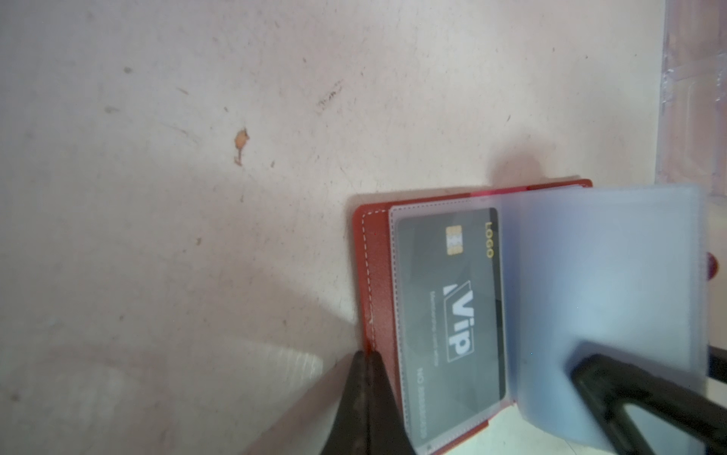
The gripper is lined up with the card located at x=448, y=283 once it moves 3.5 cm right and 1.9 cm up.
Along the gripper's pointing direction, the card located at x=448, y=283 lies ahead of the fingertips by 2.3 cm.
